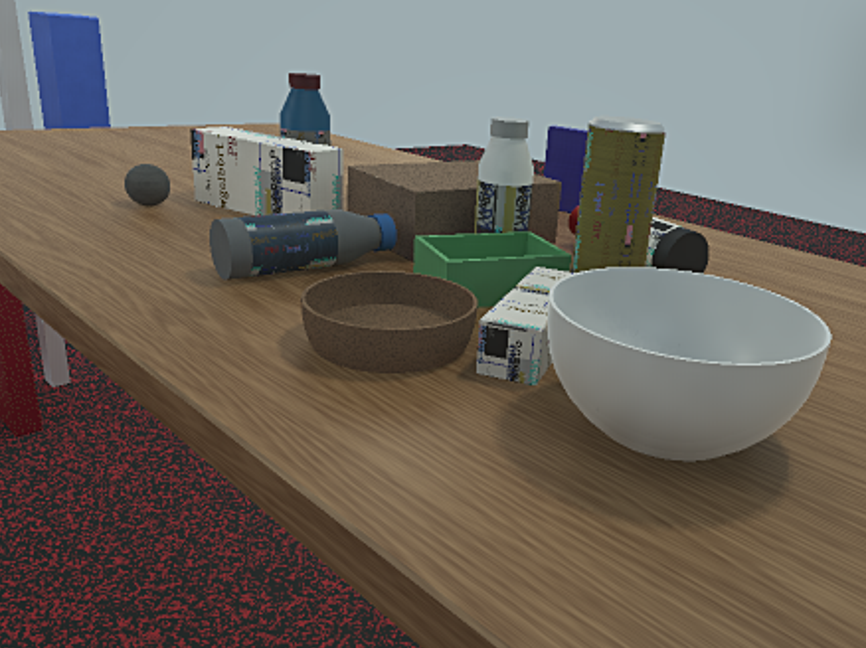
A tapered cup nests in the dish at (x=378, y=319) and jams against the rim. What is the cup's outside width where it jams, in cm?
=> 10.0 centimeters
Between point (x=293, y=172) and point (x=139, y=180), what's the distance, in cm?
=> 15.0 centimeters
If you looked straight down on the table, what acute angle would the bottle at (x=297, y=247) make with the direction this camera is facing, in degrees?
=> 55°
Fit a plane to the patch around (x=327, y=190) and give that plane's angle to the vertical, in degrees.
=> 0°
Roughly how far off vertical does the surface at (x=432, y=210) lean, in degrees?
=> 0°
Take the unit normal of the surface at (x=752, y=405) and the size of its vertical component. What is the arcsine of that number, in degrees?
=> 10°
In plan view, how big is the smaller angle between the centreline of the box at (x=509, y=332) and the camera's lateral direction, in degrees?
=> 67°
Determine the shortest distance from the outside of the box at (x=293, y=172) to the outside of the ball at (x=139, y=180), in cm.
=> 2.6 centimeters
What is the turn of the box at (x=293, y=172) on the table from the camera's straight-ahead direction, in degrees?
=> 56°
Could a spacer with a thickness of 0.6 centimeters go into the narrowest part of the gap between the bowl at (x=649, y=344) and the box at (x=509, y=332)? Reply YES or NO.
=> YES
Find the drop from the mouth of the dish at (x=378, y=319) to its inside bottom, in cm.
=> 2.2 centimeters
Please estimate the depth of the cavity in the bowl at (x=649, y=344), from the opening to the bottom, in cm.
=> 6.1 centimeters
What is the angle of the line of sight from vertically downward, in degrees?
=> 69°
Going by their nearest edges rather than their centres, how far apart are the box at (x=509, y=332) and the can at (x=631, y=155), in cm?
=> 2.1 centimeters
